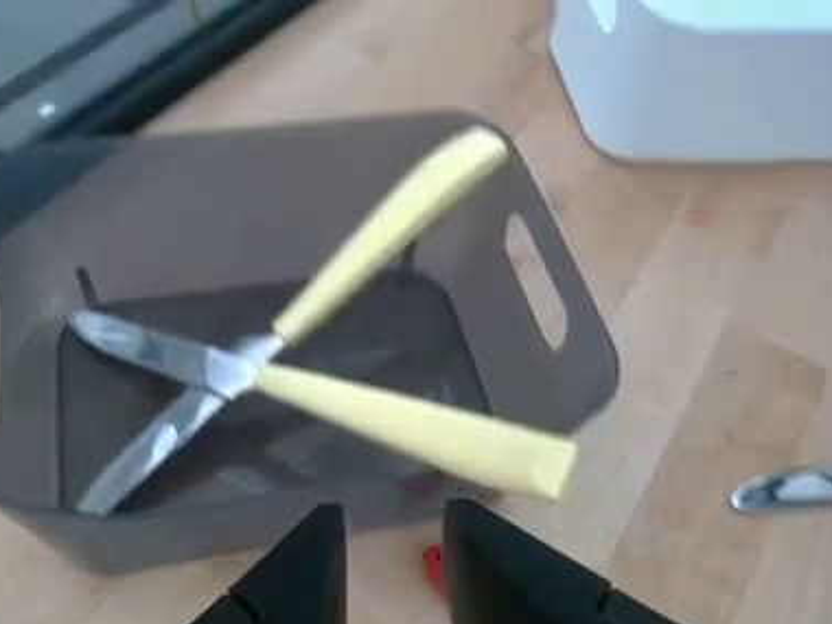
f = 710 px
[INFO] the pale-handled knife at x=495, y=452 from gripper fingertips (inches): 4.0
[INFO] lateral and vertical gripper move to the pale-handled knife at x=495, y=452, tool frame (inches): right 1.5, down 1.1
